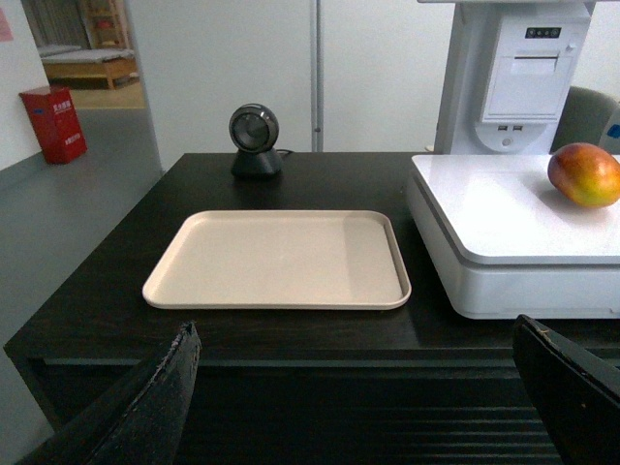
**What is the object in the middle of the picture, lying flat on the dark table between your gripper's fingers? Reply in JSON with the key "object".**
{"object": "flat beige tray"}

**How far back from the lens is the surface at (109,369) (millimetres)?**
386

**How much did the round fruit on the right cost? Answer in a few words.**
Can't tell from the photo.

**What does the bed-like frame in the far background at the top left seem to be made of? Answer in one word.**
Wood

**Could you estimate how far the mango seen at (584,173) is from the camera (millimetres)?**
411

